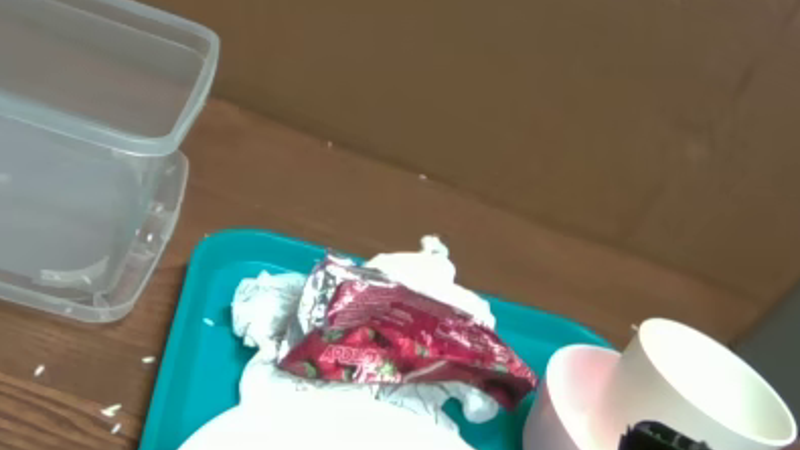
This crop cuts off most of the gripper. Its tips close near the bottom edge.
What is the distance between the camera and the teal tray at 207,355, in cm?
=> 33.2 cm.
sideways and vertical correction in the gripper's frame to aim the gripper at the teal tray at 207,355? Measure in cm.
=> Left by 5.0 cm and down by 13.7 cm.
